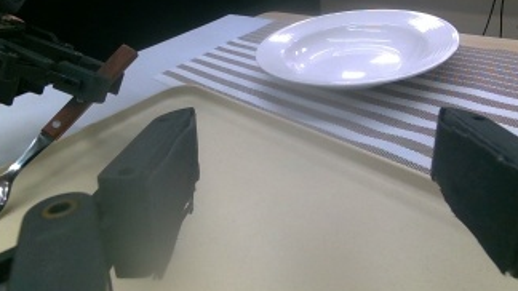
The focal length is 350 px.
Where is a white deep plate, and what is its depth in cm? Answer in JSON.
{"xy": [365, 47], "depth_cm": 42.0}
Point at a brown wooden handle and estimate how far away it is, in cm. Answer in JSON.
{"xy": [123, 56], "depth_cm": 30.2}
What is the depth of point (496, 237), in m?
0.07
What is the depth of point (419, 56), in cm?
34.8
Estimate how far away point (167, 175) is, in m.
0.07
